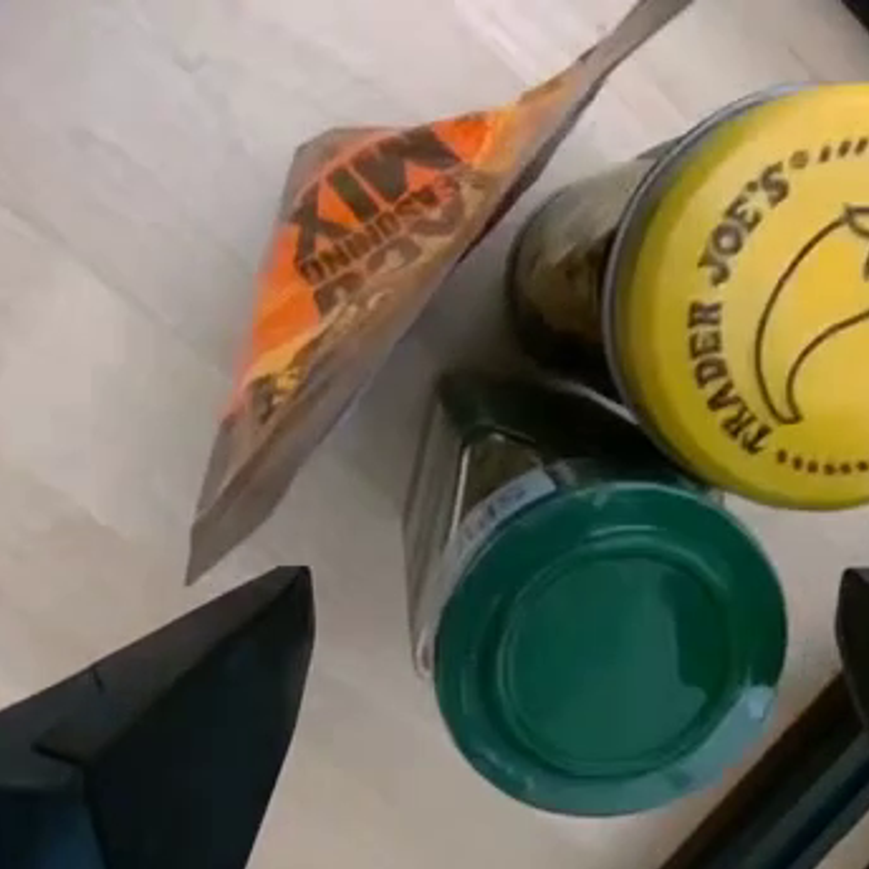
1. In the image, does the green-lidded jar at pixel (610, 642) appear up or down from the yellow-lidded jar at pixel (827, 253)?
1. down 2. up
1
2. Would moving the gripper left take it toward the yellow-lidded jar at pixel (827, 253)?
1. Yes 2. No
2
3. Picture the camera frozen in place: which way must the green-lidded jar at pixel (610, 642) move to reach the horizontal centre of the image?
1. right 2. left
2
